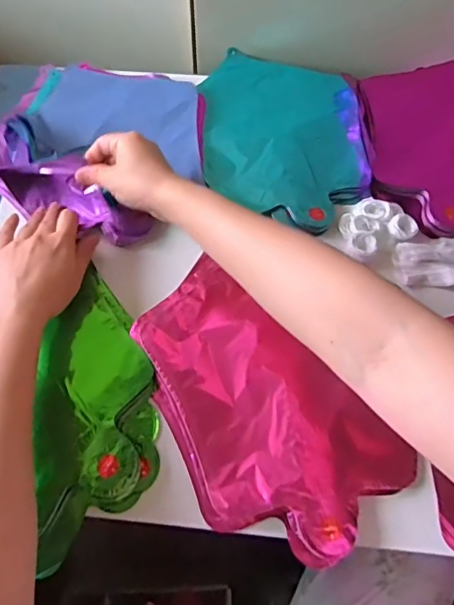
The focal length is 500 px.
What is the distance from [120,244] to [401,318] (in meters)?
0.290

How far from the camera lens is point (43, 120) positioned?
545 mm

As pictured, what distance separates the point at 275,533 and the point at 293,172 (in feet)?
1.082

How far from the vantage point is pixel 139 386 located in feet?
1.440

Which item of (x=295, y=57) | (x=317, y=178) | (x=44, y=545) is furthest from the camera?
(x=295, y=57)

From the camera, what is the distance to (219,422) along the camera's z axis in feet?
1.418

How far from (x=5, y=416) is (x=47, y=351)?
0.098 metres

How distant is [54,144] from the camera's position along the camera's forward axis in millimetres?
524

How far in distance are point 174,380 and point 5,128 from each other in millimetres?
342

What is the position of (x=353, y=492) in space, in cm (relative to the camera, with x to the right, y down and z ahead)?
(9.6, 13.9, 41.8)

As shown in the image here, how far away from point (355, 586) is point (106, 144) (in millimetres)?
475

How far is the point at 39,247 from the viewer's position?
1.421ft

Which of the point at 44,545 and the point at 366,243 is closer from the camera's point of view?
the point at 44,545

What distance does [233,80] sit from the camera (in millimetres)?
575

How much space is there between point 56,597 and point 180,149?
67.1 centimetres

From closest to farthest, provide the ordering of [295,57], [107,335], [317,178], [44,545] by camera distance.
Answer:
[44,545] < [107,335] < [317,178] < [295,57]

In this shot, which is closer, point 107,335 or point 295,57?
point 107,335

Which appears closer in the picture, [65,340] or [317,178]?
[65,340]

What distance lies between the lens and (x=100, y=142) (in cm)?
45.4

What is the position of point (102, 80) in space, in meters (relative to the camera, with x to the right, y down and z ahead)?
(-0.152, -0.273, 0.567)

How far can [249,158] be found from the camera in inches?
21.07

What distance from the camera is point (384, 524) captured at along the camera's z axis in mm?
426

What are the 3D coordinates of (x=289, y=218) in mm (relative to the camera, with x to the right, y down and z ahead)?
(63, -88, 505)
